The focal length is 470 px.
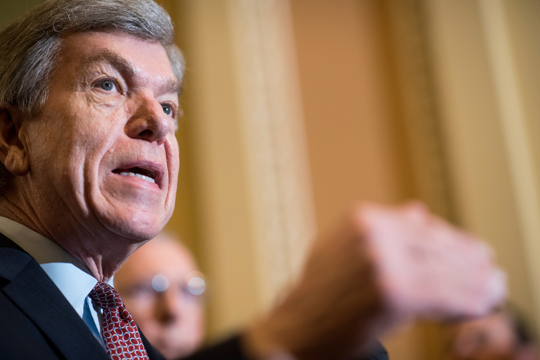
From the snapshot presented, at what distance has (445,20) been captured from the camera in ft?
12.1

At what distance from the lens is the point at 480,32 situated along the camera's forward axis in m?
3.58

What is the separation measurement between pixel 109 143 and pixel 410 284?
789 mm

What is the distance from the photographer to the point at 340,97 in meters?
4.03

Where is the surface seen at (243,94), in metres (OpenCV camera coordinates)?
(-0.23, -0.75, 4.10)

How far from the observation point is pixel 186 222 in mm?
3977

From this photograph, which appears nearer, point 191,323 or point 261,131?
point 191,323

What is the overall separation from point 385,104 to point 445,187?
2.81ft

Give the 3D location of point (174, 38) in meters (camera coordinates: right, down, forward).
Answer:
(-0.31, -0.46, 1.54)

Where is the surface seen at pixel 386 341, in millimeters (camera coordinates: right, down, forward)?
(855, 1191, 3465)

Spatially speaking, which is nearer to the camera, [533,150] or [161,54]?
[161,54]

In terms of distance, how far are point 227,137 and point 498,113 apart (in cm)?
212

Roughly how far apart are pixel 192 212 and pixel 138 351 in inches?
112

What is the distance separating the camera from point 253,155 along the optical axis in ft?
13.2

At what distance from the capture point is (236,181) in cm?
395

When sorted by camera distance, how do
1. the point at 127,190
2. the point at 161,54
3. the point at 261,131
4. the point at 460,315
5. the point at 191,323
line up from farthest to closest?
the point at 261,131
the point at 191,323
the point at 161,54
the point at 127,190
the point at 460,315

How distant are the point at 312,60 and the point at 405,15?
846 millimetres

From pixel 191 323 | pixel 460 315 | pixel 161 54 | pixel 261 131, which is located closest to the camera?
pixel 460 315

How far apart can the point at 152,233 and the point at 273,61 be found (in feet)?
10.7

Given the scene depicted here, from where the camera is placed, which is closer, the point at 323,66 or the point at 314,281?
the point at 314,281

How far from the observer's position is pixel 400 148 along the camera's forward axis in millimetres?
3920

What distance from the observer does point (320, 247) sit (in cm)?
77

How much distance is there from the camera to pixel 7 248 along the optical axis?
110cm
